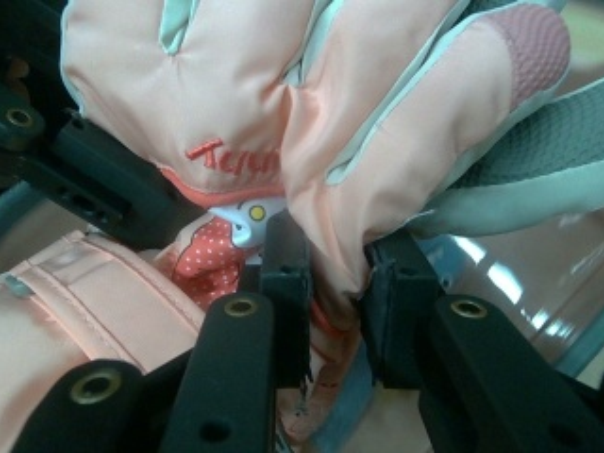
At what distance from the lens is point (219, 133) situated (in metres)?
0.103

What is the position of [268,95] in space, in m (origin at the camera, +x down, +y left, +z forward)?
(-0.027, 0.007, 0.083)

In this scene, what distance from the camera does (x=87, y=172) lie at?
10.0 cm

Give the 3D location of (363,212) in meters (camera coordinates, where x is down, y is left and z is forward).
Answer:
(-0.003, -0.012, 0.082)

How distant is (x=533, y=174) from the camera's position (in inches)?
3.31

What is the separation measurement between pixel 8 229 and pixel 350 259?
0.183 metres

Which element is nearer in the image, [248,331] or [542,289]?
[248,331]

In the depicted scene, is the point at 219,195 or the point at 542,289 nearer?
the point at 219,195

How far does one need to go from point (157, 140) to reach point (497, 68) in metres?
0.082

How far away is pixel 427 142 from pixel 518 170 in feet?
0.084

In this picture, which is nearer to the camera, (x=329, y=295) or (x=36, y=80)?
(x=329, y=295)

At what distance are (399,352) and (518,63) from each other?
0.181 feet

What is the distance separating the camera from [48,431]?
4.7 centimetres

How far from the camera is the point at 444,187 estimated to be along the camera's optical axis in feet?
0.285

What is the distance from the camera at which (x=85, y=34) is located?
10.3cm

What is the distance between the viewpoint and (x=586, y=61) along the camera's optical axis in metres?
0.174

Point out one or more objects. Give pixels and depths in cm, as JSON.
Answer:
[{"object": "glove", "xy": [202, 85], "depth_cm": 10.0}]

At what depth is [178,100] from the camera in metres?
0.103
